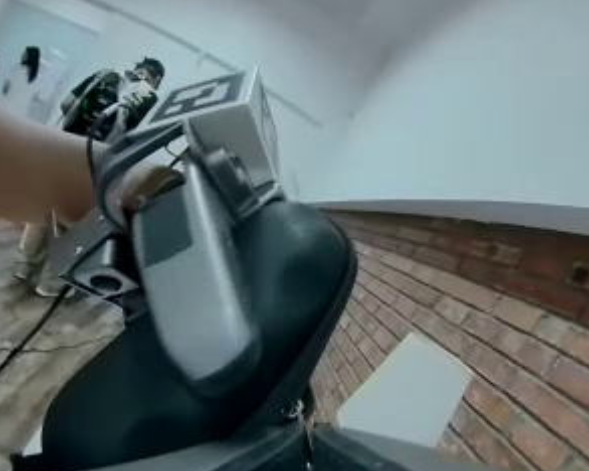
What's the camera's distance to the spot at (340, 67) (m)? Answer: 2.61 m
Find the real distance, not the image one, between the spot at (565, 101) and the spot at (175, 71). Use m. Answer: 2.80 m
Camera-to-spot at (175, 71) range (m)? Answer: 2.48 m
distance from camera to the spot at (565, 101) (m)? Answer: 0.46 m
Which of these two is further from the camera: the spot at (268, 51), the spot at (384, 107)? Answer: the spot at (268, 51)
